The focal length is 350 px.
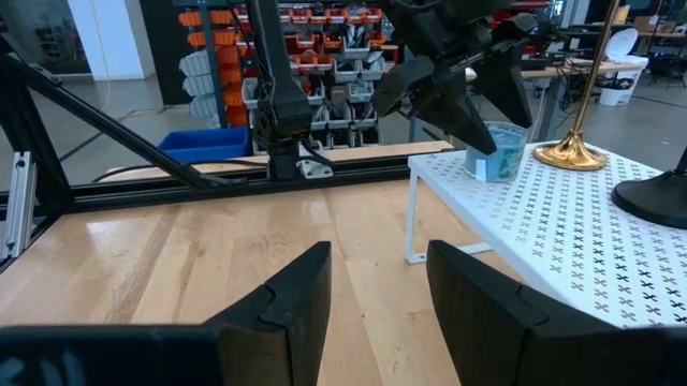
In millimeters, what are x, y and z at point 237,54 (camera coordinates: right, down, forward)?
(-655, -860, 2124)

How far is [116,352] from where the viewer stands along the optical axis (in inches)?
1.38

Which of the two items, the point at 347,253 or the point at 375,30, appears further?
the point at 375,30

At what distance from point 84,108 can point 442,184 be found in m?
0.499

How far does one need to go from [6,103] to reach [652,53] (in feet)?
22.901

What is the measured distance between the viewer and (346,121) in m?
2.213

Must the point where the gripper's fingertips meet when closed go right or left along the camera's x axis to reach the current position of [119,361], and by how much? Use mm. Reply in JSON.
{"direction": "left", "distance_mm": 34}

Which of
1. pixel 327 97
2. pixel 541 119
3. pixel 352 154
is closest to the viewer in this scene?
pixel 352 154

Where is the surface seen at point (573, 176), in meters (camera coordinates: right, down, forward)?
(0.216, -0.016, 0.324)

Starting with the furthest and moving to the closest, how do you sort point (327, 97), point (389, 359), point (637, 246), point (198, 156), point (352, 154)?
point (327, 97) > point (198, 156) > point (352, 154) > point (389, 359) > point (637, 246)

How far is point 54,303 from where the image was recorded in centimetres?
37.6

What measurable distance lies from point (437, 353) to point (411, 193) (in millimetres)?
165

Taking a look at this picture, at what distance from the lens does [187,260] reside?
0.442 meters

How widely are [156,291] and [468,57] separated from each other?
1.330ft

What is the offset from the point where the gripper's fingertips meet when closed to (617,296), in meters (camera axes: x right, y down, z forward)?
(0.139, 0.038, 0.078)

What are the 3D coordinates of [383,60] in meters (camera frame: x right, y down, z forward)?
(0.249, -0.840, 2.180)

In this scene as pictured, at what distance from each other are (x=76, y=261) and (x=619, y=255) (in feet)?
1.866

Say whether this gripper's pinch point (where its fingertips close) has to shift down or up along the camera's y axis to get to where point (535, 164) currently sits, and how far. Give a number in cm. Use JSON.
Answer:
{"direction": "up", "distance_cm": 4.8}

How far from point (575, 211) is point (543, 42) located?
329.7cm

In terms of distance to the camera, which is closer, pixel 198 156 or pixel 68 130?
pixel 198 156

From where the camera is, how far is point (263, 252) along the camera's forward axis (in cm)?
45.3

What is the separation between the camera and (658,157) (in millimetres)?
2741

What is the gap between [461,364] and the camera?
8.2 centimetres

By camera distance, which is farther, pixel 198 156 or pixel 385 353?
pixel 198 156

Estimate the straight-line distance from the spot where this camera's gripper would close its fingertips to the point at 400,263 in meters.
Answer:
0.331

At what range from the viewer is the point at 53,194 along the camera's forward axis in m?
0.529

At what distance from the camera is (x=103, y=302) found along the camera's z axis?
14.82 inches
